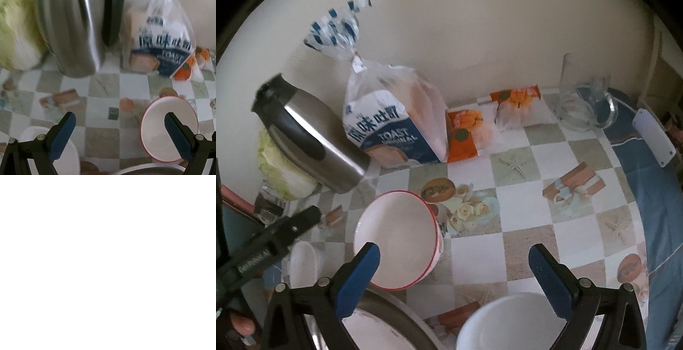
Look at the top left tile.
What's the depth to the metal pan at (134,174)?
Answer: Somewhere near 13.3cm.
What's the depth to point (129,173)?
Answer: Somewhere near 13.0cm.
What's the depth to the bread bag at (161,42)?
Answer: Somewhere near 16.2cm.
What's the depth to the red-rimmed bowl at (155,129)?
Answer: Somewhere near 19.8cm.
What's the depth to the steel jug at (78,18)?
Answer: Somewhere near 14.0cm.
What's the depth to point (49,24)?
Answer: Somewhere near 13.9cm.
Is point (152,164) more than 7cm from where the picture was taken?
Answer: yes
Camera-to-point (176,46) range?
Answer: Depth: 16.1cm.
